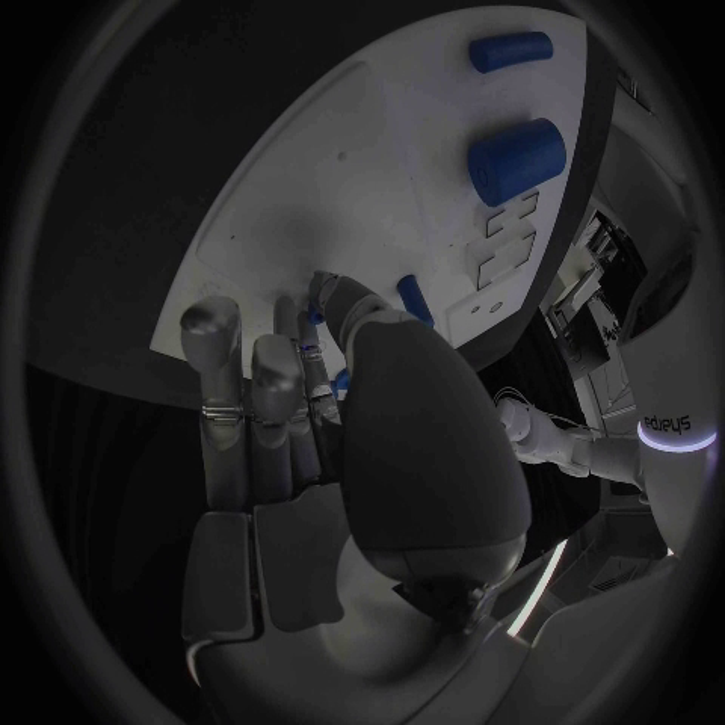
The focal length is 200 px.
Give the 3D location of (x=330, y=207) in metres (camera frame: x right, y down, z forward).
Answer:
(-0.014, -0.061, 0.090)

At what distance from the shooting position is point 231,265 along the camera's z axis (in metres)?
0.093

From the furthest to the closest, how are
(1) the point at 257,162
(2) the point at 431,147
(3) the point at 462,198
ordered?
(3) the point at 462,198
(2) the point at 431,147
(1) the point at 257,162

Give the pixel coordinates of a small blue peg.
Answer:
(316, 317)

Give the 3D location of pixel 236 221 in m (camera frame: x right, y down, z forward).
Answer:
(-0.057, -0.053, 0.077)

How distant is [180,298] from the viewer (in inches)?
4.20

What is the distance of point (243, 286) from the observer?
10.8cm

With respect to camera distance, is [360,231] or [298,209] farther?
[360,231]

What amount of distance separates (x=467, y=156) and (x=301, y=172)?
0.327ft

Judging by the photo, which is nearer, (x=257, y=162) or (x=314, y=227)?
(x=257, y=162)

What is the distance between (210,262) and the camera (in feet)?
0.283

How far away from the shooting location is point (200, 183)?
0.070 metres

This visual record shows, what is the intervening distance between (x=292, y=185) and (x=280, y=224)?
0.018 m

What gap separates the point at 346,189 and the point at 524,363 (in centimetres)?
157.3

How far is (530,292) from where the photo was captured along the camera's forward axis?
0.283 metres

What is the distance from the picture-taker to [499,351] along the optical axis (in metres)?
0.534

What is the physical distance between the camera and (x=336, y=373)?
0.899 ft

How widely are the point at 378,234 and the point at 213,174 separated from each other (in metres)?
0.096
